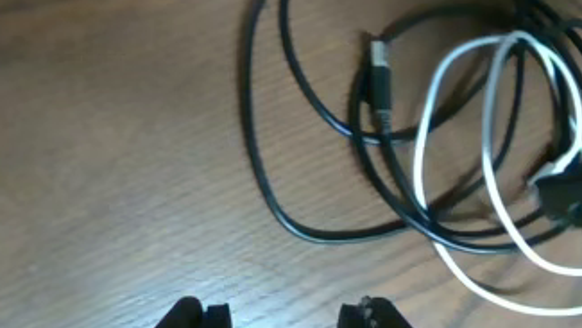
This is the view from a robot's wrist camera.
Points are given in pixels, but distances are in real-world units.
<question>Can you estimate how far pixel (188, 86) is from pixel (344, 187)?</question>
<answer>approx. 0.087 metres</answer>
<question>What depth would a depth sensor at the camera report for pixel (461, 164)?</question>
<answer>approx. 0.300 metres</answer>
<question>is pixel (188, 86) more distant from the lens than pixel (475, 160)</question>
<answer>no</answer>
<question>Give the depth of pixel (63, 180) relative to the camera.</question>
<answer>approx. 0.246 metres</answer>
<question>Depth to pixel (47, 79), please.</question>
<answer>approx. 0.245 metres</answer>
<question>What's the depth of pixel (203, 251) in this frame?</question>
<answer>approx. 0.261 metres</answer>
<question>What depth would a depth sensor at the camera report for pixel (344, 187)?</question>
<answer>approx. 0.281 metres</answer>
